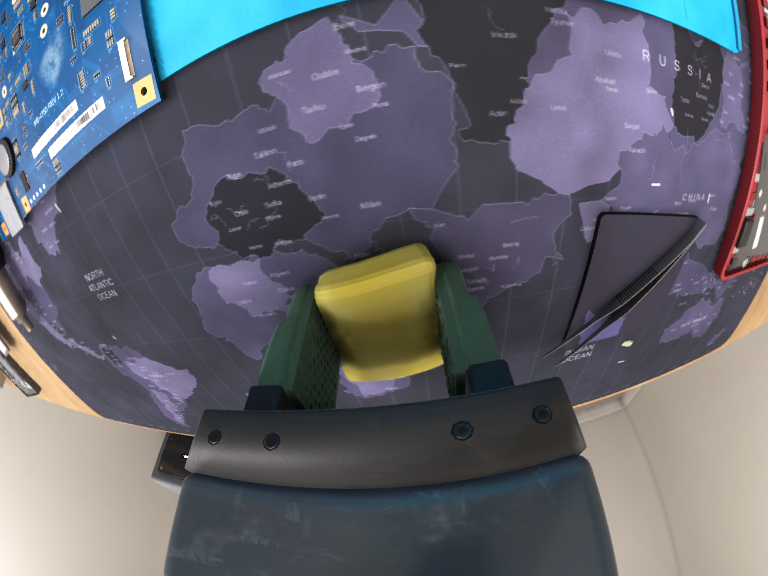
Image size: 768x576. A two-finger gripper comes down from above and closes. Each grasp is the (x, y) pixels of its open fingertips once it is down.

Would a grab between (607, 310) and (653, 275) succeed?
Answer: No

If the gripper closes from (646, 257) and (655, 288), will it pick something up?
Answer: Yes

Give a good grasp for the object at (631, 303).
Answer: [[623, 276], [637, 307]]

